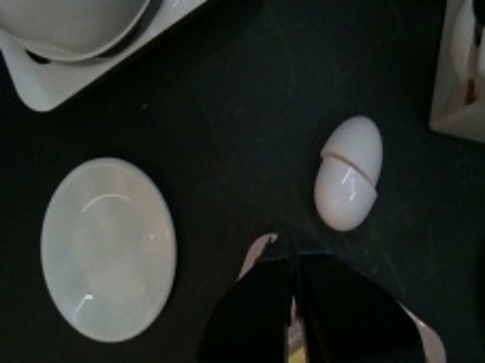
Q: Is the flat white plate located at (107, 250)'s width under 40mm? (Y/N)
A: N
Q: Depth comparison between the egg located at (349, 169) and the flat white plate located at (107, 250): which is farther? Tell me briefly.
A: The flat white plate, by depth.
